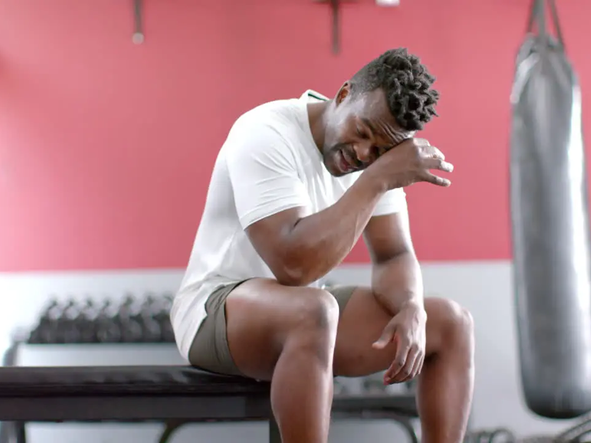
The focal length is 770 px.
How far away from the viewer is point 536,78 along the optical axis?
2.63 meters

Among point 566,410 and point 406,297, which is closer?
point 406,297

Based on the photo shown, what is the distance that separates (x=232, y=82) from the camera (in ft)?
12.8

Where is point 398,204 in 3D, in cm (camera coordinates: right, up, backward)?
(21, 3, -157)

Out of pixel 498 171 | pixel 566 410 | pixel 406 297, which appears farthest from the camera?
pixel 498 171

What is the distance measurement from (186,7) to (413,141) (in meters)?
2.89

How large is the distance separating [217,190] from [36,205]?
2.59m

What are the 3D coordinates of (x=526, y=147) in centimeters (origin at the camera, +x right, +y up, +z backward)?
(79, 25, -262)

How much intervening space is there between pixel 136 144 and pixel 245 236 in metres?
2.52

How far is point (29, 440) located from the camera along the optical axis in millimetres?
3599

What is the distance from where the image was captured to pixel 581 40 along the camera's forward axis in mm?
3859

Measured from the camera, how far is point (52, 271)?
3783 mm

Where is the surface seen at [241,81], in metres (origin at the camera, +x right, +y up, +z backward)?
(-0.27, 0.70, -3.89)

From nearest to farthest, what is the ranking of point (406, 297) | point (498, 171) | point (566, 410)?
point (406, 297), point (566, 410), point (498, 171)

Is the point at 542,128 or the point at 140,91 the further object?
the point at 140,91

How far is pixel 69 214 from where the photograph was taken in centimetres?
383

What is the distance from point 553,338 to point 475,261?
4.05 feet

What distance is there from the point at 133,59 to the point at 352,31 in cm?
111

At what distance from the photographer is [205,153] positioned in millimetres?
3844

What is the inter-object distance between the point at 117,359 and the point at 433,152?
105 inches

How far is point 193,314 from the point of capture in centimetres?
146

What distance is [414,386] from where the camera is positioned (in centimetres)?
326
